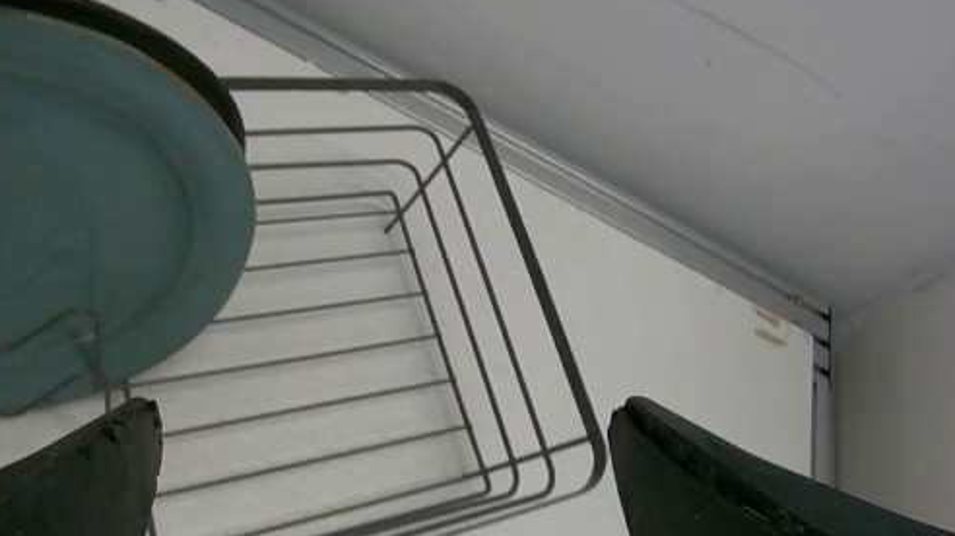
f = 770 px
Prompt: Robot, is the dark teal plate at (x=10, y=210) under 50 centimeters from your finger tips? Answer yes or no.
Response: yes

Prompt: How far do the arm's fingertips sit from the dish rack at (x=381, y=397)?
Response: about 0.321 meters

